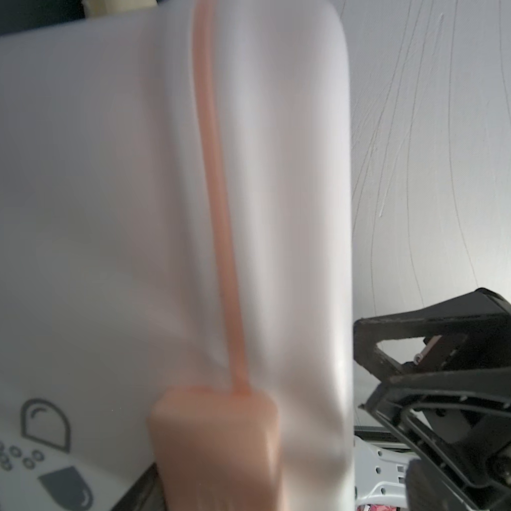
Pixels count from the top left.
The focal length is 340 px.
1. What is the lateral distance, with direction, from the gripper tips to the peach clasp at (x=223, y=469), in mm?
Probably 15 mm left.
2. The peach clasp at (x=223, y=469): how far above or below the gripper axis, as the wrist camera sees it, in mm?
Roughly 18 mm up.
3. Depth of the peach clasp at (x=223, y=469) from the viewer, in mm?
It's about 78 mm away.
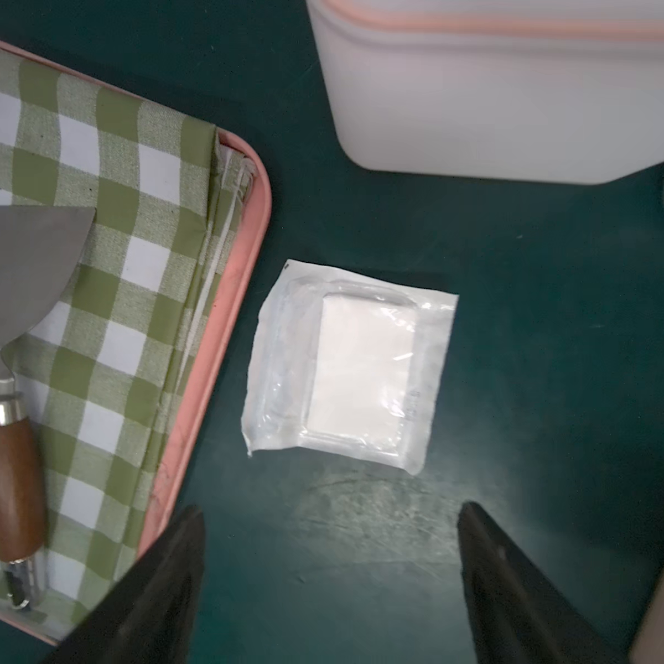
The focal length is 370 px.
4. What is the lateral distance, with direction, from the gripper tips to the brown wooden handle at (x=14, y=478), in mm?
Probably 176 mm left.
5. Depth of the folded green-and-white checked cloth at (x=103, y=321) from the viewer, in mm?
It's about 215 mm away.
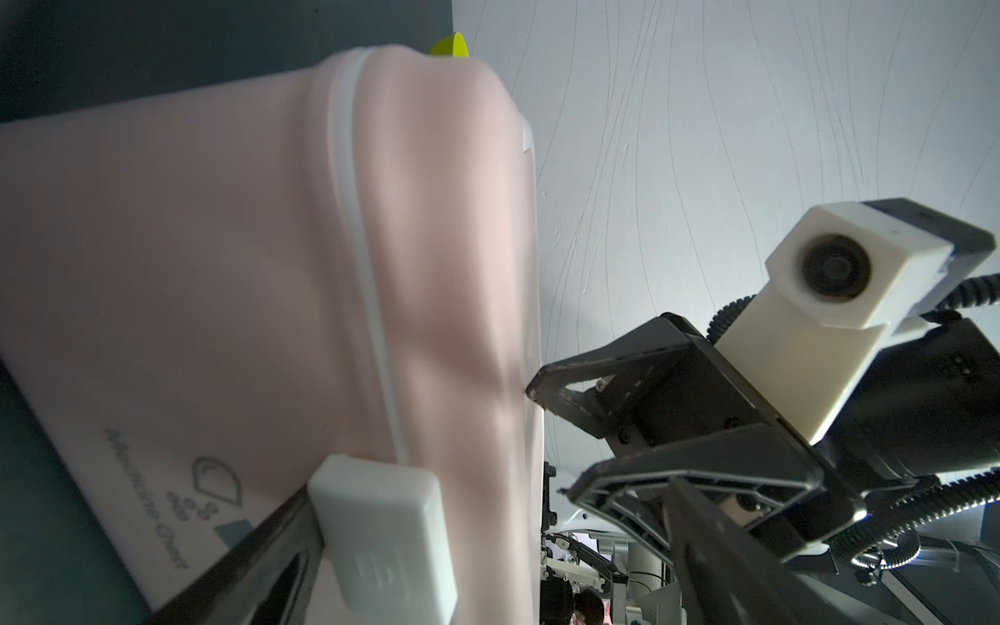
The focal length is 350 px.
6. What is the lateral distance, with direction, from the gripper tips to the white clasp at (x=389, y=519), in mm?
Probably 26 mm left.
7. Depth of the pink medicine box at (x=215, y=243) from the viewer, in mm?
It's about 75 mm away.
